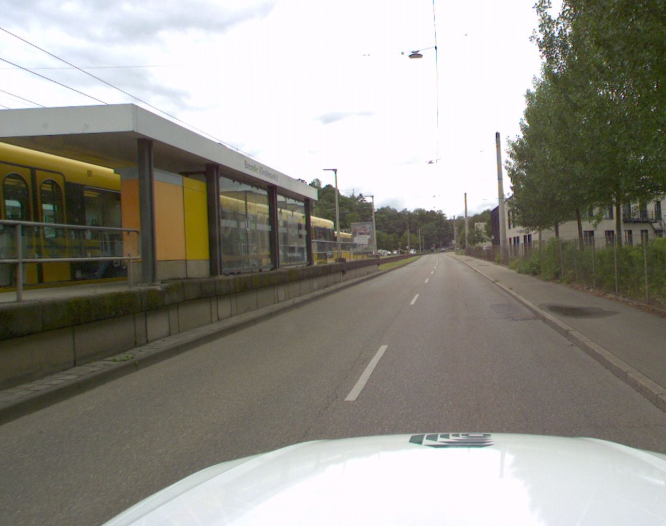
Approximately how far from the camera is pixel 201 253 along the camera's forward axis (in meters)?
10.8

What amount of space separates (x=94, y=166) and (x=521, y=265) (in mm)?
20785

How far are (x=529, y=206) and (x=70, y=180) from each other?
60.9ft

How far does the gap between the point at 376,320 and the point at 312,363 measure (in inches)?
162

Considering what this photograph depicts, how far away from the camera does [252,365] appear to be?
23.1 ft

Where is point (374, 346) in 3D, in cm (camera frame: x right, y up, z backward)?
(70, -128, -790)

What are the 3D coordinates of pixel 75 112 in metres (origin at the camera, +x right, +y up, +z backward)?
(-3.74, 2.26, -8.54)

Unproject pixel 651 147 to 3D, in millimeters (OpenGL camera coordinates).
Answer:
(5931, 2129, -8250)

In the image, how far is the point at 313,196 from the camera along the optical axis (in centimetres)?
1808

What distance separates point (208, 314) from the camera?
10.6 metres

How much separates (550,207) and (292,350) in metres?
17.3

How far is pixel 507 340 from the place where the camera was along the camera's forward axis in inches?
304

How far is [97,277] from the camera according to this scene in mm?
11587

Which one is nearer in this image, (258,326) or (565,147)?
(258,326)

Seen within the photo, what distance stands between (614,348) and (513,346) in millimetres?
1500

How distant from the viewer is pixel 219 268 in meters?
11.2

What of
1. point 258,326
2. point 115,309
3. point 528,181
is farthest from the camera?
point 528,181

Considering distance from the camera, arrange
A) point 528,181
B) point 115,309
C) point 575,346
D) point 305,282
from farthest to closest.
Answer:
1. point 528,181
2. point 305,282
3. point 115,309
4. point 575,346

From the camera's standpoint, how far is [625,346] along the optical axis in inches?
242

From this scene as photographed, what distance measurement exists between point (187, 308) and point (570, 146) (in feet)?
36.0

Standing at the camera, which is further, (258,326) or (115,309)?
(258,326)

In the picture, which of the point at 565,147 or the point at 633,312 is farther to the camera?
the point at 565,147

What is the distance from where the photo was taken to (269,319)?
11943mm
